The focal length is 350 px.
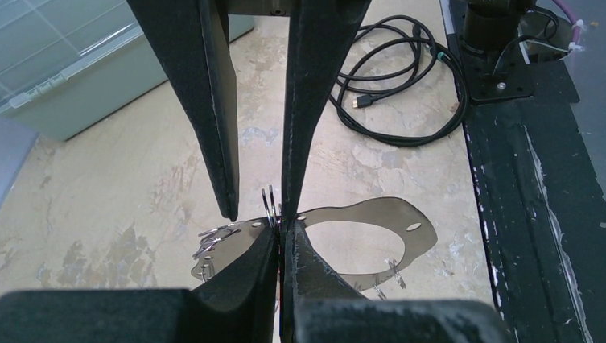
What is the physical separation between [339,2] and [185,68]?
4.1cm

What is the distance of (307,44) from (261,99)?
44.7 cm

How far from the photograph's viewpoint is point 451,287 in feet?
1.104

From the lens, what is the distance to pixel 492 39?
41.3cm

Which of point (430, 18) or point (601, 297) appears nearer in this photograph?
point (601, 297)

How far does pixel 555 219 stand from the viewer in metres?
0.335

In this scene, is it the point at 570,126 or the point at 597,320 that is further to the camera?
the point at 570,126

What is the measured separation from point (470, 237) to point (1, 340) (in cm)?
38.3

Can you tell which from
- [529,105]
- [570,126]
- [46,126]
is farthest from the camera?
[46,126]

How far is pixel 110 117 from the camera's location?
0.591 m

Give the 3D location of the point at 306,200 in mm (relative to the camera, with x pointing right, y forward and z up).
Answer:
(4, 422, -36)

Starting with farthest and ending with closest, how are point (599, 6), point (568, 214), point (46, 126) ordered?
point (46, 126) → point (599, 6) → point (568, 214)

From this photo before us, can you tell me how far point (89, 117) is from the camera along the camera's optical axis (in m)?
0.574

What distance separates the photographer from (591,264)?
309mm

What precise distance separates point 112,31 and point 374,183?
42.4cm

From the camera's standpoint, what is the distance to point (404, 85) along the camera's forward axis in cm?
44.8

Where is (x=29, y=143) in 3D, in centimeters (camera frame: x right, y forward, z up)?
(-50.3, 62.9, 5.1)

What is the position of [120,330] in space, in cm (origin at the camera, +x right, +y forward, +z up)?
(-1.7, 3.1, -1.5)

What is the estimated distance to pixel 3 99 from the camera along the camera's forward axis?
1.598 feet

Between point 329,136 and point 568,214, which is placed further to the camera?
point 329,136

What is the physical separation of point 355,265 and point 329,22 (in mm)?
321

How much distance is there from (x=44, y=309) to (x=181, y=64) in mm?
68

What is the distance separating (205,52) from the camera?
3.42 inches
